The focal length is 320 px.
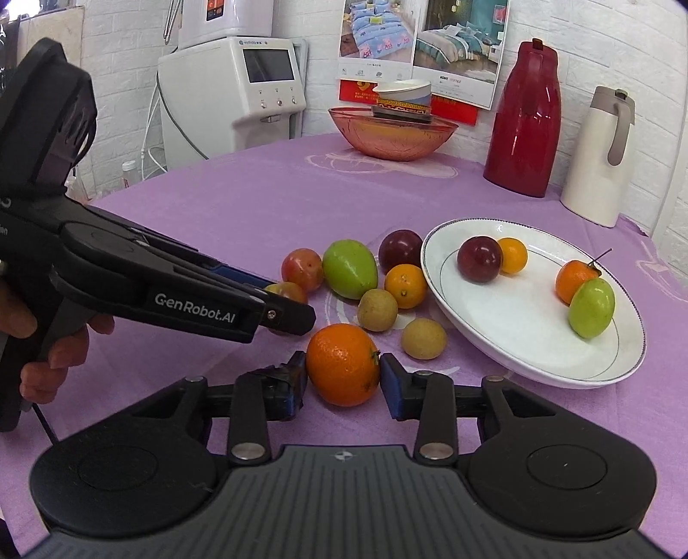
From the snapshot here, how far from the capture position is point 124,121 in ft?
2.555

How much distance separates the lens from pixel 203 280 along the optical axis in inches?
4.01

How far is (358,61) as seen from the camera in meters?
0.643

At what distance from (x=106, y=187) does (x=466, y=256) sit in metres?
1.113

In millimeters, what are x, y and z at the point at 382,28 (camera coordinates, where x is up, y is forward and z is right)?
(583, 569, 86)

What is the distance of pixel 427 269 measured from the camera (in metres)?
0.210

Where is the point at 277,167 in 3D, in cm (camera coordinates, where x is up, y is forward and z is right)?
(18.3, 49.2, -10.9)

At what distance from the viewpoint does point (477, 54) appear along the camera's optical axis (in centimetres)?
50.0

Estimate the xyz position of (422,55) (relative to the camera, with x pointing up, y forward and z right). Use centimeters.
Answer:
(49.3, 56.2, 17.1)

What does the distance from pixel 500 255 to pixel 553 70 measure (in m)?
0.458

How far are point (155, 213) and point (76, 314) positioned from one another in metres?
0.297

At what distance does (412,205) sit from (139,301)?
1.150ft

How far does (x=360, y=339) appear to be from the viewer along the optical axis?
0.131 m

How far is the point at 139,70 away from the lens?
0.717m

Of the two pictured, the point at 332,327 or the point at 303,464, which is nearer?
the point at 303,464

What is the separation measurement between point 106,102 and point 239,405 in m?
1.121

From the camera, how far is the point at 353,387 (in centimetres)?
12.3

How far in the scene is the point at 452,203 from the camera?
1.337ft

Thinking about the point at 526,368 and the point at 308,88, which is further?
the point at 308,88

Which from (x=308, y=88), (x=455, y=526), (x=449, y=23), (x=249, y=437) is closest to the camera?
(x=455, y=526)

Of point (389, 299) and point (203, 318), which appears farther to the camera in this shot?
point (389, 299)

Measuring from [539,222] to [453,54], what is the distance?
421 mm

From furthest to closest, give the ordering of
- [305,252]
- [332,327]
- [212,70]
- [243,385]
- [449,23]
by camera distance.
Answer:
[212,70] → [449,23] → [305,252] → [332,327] → [243,385]
